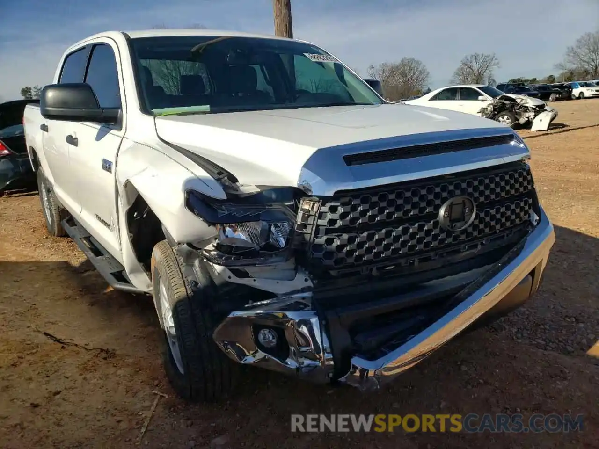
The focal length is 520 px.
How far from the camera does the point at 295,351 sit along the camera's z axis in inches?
80.1

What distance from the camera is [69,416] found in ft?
8.75

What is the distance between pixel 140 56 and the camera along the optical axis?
10.9 ft

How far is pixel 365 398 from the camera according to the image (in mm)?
2781

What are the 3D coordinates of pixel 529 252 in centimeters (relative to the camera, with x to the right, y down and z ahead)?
(111, 14, 251)

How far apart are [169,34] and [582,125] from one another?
17.5 metres

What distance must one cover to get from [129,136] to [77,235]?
1987mm

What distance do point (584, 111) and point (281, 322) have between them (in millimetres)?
27313

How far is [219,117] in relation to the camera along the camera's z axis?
2.93 m

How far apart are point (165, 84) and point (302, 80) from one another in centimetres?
102

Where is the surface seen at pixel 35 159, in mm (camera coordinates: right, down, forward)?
(-2961, -728, 5816)

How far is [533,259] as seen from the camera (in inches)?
100

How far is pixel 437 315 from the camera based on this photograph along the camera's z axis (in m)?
2.18

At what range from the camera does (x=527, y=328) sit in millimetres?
3451

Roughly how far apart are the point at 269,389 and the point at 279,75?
2160 millimetres

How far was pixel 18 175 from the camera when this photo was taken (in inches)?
316

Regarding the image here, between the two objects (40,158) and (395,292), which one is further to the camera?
(40,158)

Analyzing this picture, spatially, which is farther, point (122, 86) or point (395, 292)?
point (122, 86)

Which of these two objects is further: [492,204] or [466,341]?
[466,341]

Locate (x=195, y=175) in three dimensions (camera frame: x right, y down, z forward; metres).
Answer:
(-0.45, -0.21, 2.25)

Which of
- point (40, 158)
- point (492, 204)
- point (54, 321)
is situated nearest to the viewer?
point (492, 204)

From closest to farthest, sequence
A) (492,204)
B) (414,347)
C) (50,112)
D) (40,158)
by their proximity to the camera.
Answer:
(414,347) < (492,204) < (50,112) < (40,158)

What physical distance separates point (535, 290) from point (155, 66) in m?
2.62
